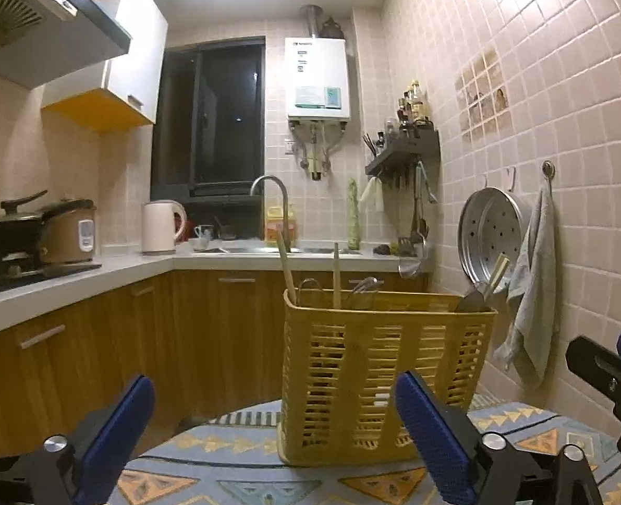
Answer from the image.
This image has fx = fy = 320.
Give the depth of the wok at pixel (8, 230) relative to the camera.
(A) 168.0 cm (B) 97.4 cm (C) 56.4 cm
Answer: (C)
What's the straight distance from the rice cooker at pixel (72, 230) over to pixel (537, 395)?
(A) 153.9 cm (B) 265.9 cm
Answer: (A)
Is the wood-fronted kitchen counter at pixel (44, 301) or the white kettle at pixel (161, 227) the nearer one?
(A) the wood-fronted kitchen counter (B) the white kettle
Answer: (A)
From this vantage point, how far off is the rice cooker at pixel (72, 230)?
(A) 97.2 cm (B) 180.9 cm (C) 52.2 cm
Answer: (A)
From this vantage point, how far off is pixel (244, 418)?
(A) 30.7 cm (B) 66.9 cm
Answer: (A)
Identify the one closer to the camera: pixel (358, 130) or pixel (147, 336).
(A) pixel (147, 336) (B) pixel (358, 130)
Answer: (A)
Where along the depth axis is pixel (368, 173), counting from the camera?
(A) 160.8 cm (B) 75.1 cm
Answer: (A)
